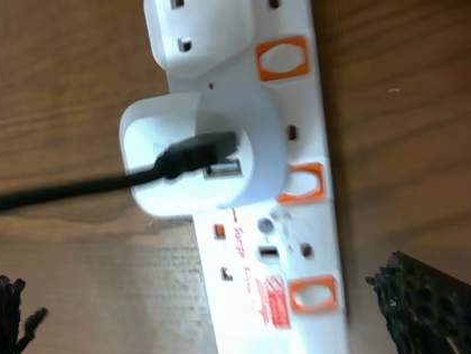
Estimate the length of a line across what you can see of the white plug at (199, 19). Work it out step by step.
True size ≈ 4.6 cm
Opposite edges: (147, 25), (252, 13)
Apparent size = sqrt((252 - 147)^2 + (25 - 13)^2) = 106 px
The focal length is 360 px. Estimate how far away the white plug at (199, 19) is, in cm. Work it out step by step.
Depth = focal length * true size / apparent size = 360 * 4.6 / 106 = 15.6 cm
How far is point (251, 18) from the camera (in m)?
0.15
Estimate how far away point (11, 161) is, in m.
0.25
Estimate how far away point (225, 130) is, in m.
0.13
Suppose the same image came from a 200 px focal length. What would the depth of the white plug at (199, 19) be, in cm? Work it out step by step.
Depth = focal length * true size / apparent size = 200 * 4.6 / 106 = 8.7 cm
